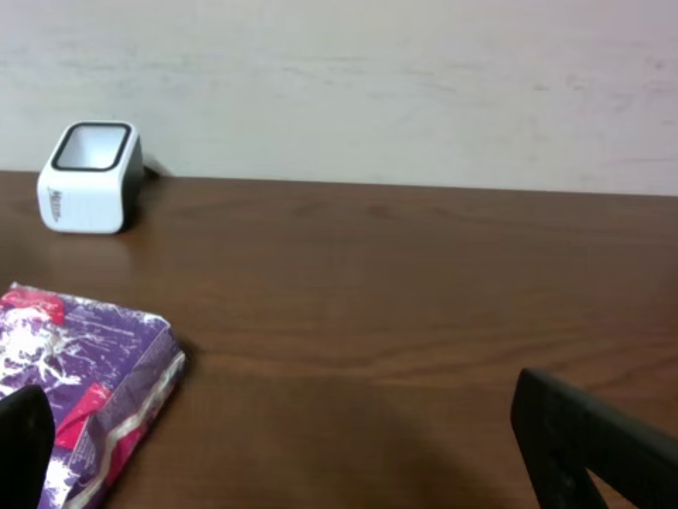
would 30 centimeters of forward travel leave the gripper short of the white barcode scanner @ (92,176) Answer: Yes
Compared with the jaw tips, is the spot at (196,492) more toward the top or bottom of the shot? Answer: Bottom
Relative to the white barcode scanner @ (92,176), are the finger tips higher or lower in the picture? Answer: Lower
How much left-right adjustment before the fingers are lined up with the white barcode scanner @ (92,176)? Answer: Left: 18.3 centimeters
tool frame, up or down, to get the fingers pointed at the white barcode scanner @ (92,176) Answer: Down
